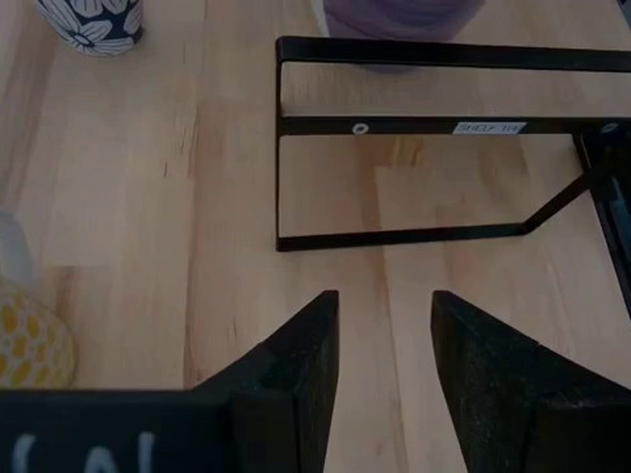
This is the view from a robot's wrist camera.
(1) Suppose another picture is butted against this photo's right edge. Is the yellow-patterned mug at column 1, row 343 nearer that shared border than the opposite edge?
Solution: No
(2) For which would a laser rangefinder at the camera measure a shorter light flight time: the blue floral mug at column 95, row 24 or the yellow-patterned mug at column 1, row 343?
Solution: The yellow-patterned mug
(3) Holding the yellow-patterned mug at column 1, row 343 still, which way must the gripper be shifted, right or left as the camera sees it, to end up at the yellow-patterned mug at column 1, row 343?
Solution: Left
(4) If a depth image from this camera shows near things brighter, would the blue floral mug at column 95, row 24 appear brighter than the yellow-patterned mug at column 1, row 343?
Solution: No
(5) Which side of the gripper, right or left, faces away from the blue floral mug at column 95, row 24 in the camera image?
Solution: Right
